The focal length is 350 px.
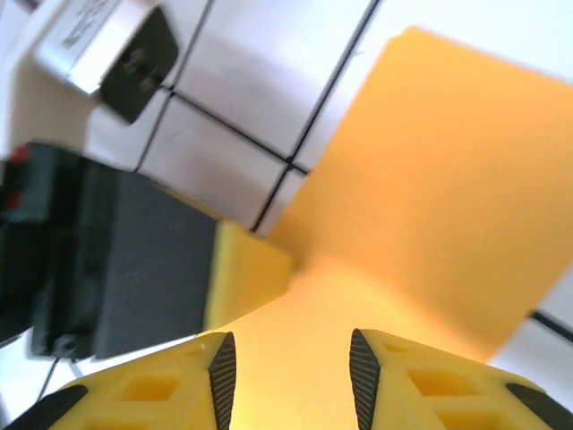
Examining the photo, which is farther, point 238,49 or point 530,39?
point 238,49

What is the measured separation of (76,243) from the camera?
11.3cm

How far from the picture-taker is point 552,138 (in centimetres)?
11.5

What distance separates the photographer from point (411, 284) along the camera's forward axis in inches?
5.30

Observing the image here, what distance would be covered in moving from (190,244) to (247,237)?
0.062 feet

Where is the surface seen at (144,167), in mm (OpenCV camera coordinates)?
(-89, -33, 223)

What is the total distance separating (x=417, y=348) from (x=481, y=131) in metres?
0.09

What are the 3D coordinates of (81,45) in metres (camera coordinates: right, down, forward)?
(-0.068, -0.057, 0.116)

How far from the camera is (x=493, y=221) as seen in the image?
122 millimetres

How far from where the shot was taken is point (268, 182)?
173mm

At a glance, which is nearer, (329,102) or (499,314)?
(499,314)

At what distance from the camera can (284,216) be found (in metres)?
0.17

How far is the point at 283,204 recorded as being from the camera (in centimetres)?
16.7

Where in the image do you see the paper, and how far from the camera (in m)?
[430, 197], 0.133 m

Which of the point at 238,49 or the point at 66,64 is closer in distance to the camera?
the point at 66,64

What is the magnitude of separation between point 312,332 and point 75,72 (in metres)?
0.13

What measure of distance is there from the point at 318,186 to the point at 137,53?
0.289 ft

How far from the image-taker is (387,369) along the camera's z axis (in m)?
0.07
